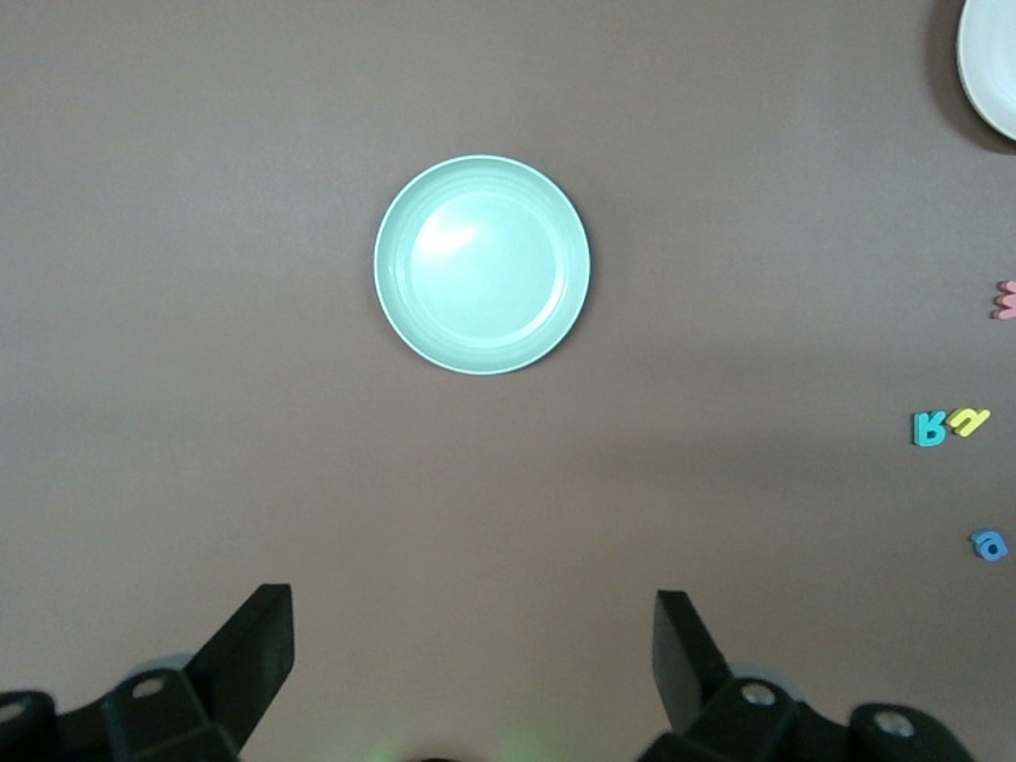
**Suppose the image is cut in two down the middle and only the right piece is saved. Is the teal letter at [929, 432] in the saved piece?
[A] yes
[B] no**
A

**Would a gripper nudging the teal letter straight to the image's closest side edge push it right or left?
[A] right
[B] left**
A

